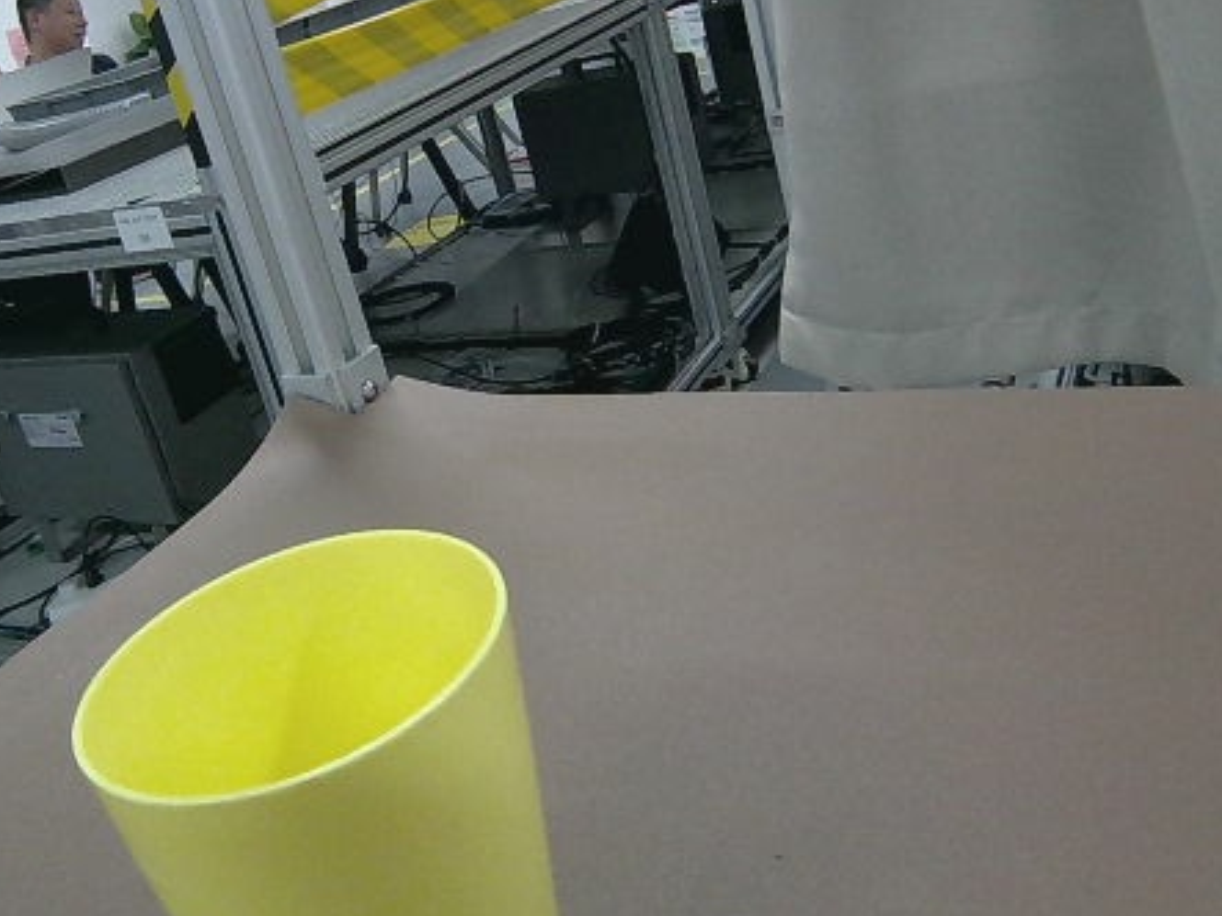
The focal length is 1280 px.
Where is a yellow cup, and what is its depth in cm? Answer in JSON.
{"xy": [224, 743], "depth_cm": 25.4}
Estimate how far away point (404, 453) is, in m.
0.51
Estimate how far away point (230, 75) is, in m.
0.50
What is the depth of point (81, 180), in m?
1.74
